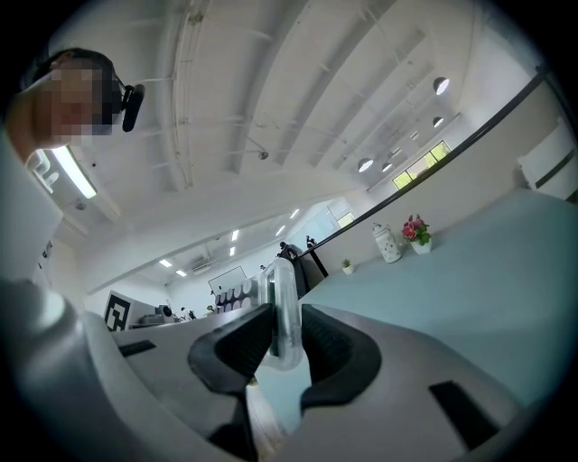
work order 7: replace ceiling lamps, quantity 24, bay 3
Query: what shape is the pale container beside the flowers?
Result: it's roughly cylindrical.
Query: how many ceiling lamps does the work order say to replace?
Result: 24 lamps
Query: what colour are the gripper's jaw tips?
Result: they're black.
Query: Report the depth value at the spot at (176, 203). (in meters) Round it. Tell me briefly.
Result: In camera coordinates, the spot at (176, 203) has a depth of 2.2 meters.
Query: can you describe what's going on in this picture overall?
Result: it's a wide, rounded view from a gripper holding a clear object between its two dark jaws, inside a big bright room with a high ceiling. a pale blue-green surface on the right has some potted plants and a pale container on it. a person with a blurred face is leaning in at the top left.
